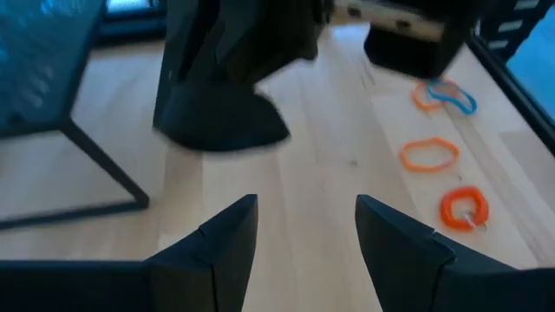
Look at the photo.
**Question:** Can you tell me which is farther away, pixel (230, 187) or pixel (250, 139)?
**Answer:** Given pixel (230, 187) and pixel (250, 139), the farther one from the lens is pixel (230, 187).

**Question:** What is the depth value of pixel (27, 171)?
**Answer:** Looking through the camera, pixel (27, 171) is about 0.356 metres away.

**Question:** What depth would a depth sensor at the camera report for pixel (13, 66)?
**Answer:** Pixel (13, 66) has a depth from the camera of 0.228 metres.

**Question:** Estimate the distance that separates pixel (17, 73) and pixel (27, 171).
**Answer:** The straight-line distance between pixel (17, 73) and pixel (27, 171) is 0.195 metres.

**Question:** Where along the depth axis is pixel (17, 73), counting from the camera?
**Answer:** The depth of pixel (17, 73) is 0.223 metres.

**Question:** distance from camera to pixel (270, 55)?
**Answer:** The depth of pixel (270, 55) is 0.132 metres.

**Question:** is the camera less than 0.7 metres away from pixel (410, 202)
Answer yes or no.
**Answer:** Yes

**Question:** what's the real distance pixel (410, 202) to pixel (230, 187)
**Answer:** The Euclidean distance from pixel (410, 202) to pixel (230, 187) measures 0.205 metres.

